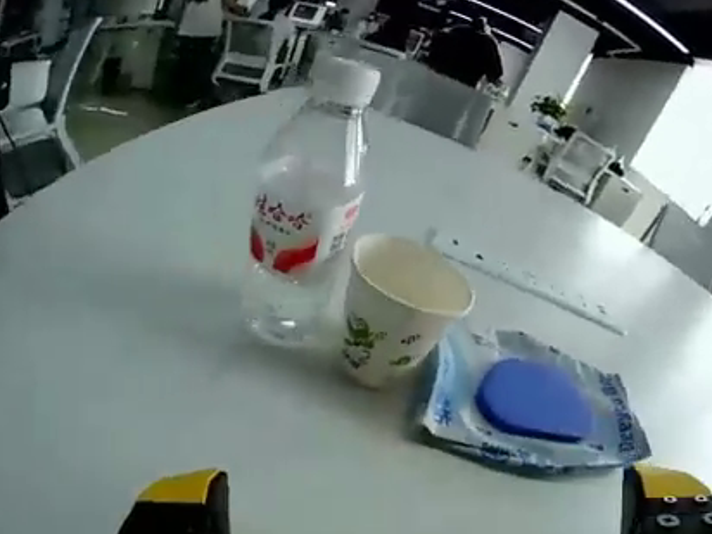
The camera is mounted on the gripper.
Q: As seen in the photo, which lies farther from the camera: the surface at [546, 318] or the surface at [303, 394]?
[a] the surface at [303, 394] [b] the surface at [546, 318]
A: b
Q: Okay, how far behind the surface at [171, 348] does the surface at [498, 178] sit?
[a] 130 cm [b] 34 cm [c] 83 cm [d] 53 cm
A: d
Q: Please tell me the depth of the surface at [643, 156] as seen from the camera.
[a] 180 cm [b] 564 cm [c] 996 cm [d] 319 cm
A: d
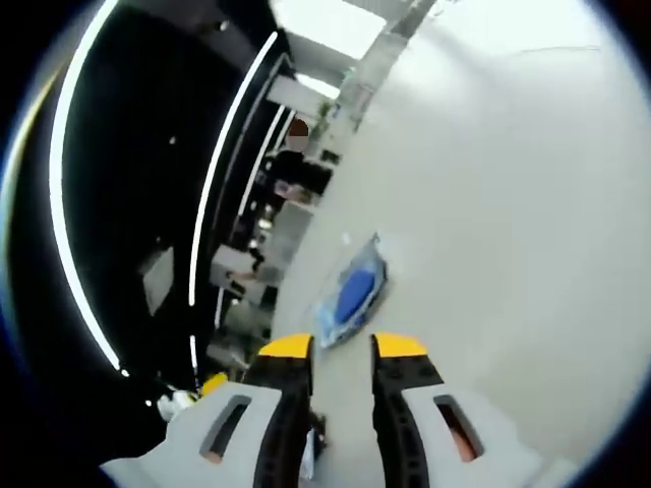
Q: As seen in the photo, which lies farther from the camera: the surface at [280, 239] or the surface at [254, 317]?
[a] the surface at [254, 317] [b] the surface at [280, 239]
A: a
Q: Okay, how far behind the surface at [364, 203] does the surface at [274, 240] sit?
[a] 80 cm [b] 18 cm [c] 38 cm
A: a
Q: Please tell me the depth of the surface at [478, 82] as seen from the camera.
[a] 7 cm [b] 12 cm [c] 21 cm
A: c
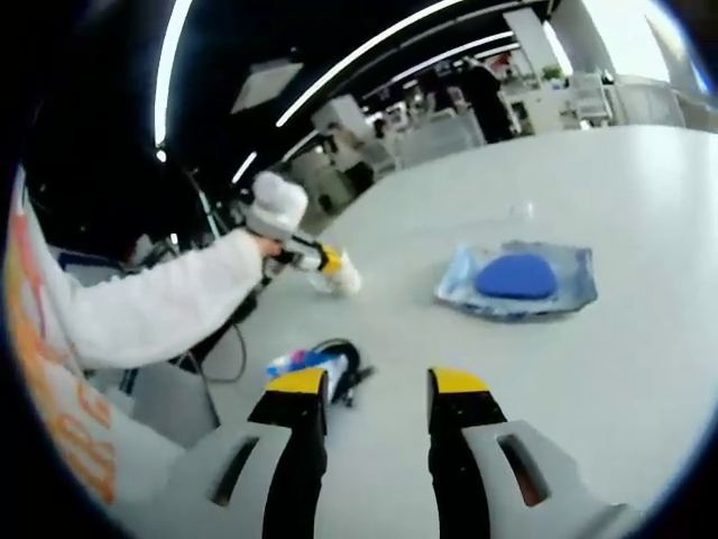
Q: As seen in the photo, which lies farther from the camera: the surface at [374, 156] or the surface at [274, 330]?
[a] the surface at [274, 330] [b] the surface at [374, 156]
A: b
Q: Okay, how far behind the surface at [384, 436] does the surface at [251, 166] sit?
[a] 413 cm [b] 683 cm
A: a
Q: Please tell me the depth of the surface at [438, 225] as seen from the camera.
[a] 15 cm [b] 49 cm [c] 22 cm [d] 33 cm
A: b
